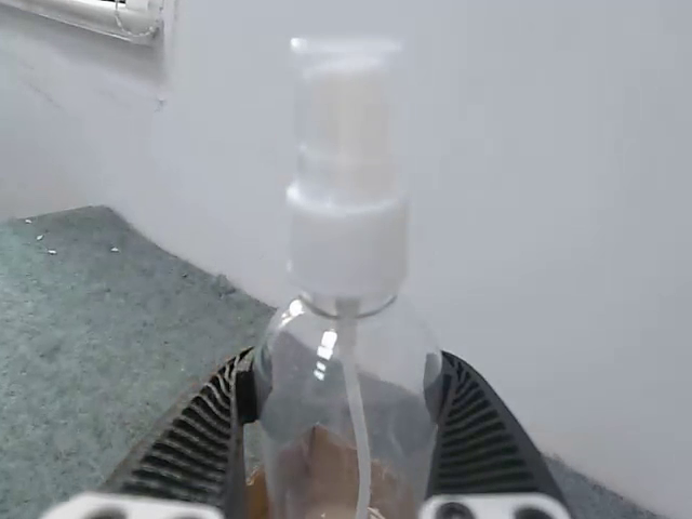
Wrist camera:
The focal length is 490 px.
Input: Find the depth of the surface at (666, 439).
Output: 391 millimeters
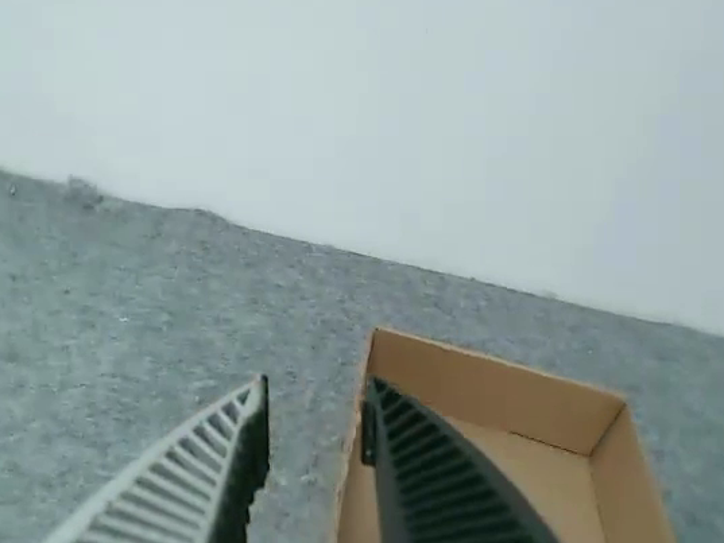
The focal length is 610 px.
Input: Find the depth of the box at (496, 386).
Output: 321 millimeters
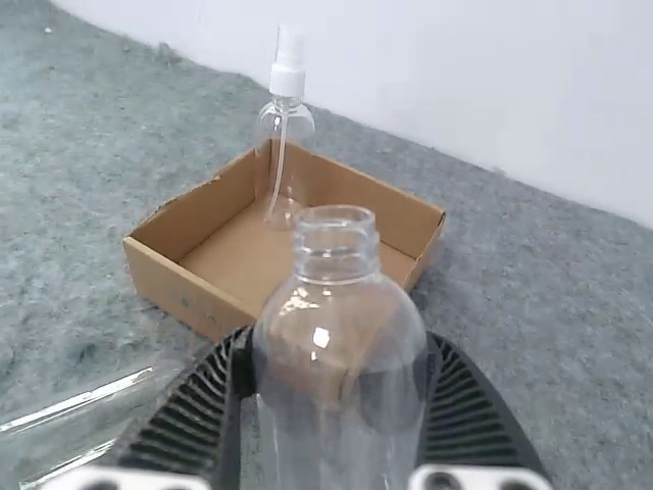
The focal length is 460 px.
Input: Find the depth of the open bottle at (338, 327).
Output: 106 millimeters
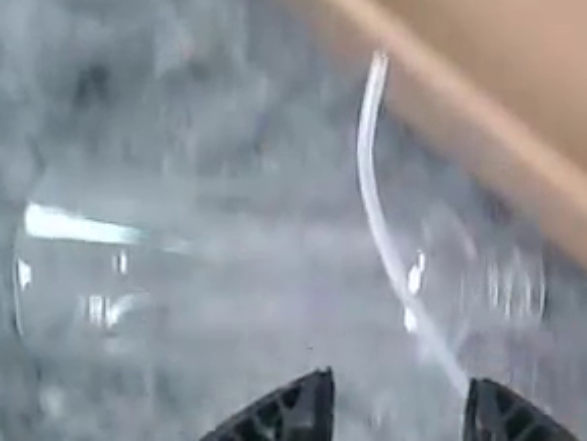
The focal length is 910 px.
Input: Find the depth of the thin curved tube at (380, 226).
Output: 227 millimeters
